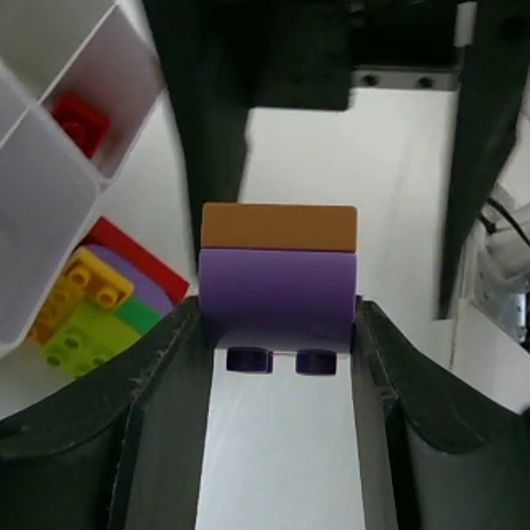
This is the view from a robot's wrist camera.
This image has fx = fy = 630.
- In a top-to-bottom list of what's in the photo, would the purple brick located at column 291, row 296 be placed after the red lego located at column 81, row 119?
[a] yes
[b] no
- [a] yes
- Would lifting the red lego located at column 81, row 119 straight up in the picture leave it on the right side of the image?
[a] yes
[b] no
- [b] no
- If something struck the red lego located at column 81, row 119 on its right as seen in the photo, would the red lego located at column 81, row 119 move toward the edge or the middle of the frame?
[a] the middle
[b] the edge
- [b] the edge
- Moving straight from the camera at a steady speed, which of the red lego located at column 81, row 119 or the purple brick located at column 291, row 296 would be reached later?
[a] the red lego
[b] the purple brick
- [a] the red lego
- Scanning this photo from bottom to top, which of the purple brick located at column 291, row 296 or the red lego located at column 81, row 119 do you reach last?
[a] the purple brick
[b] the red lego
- [b] the red lego
